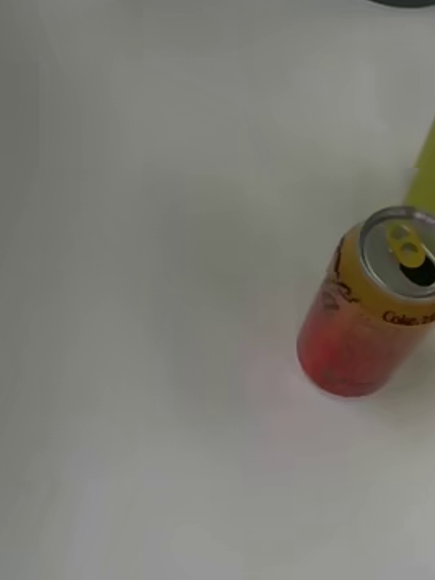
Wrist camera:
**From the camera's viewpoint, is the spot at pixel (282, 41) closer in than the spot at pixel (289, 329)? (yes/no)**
no

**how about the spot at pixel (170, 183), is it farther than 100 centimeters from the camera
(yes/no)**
no

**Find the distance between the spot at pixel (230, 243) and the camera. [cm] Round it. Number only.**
45

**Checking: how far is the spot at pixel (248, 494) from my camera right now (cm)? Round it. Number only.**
36

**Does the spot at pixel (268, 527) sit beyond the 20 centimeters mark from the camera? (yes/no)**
yes

